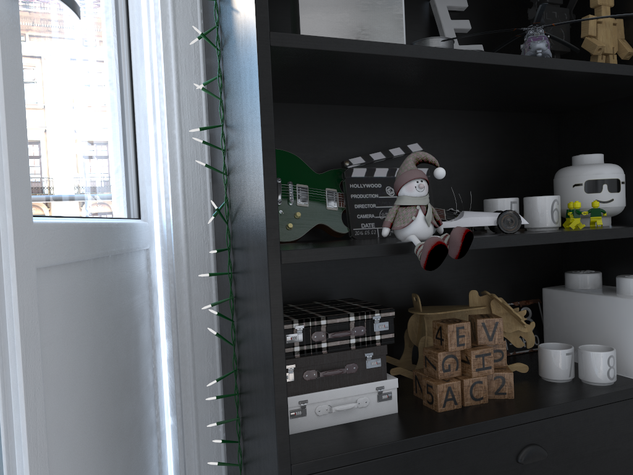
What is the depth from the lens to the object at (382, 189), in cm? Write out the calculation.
Edges: (344, 177), (433, 177)
Physical span across the line of sight ≈ 18.3 cm
Span in pixels = 433 - 344 = 89 px
Focal length ≈ 550 px
Depth = focal length × physical span / span in pixels = 550 × 18.3 / 89 = 113.1 cm
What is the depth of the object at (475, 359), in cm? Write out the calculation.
Edges: (461, 361), (493, 361)
Physical span across the line of sight ≈ 6.0 cm
Span in pixels = 493 - 461 = 32 px
Depth = focal length × physical span / span in pixels = 550 × 6.0 / 32 = 103.1 cm
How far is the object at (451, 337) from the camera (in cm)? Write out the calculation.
Edges: (432, 334), (470, 334)
Physical span across the line of sight ≈ 7.0 cm
Span in pixels = 470 - 432 = 38 px
Depth = focal length × physical span / span in pixels = 550 × 7.0 / 38 = 101.3 cm
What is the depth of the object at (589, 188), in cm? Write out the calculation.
Edges: (553, 189), (625, 189)
Physical span across the line of sight ≈ 15.7 cm
Span in pixels = 625 - 553 = 72 px
Depth = focal length × physical span / span in pixels = 550 × 15.7 / 72 = 119.9 cm
